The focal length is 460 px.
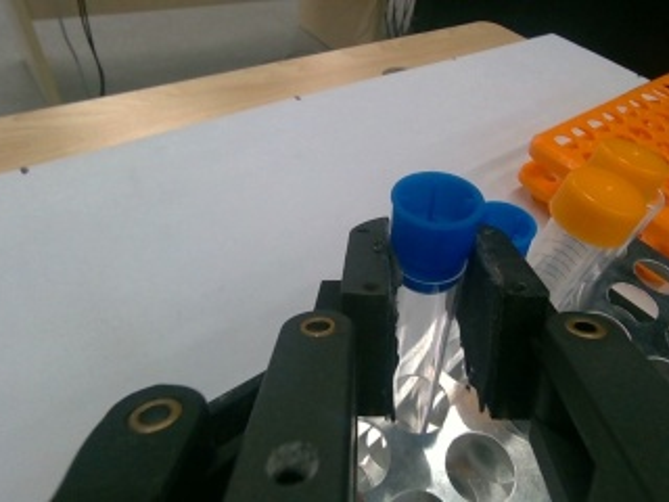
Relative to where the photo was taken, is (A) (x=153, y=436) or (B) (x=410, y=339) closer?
(A) (x=153, y=436)

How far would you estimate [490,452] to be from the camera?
117 mm

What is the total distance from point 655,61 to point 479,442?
119.5 cm

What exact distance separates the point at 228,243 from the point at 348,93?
20.5cm

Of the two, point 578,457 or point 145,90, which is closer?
point 578,457

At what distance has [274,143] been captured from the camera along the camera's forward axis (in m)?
0.337

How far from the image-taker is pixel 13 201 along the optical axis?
274 mm

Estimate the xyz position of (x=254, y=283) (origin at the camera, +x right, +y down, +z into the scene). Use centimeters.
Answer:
(-4.2, 1.7, 24.6)

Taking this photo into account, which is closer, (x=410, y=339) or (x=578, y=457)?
(x=578, y=457)

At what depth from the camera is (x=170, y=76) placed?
1739 mm

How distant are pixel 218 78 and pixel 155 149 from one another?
0.507ft

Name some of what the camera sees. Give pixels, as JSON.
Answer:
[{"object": "blue cap", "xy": [435, 226]}]

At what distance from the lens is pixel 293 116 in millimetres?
365

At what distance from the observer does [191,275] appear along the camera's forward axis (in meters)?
0.246

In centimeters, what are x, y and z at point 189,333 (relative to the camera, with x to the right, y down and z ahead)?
(-6.8, 3.9, 22.2)

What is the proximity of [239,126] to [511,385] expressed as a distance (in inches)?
12.26

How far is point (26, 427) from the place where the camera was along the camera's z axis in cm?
18.7

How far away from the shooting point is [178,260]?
0.253 meters
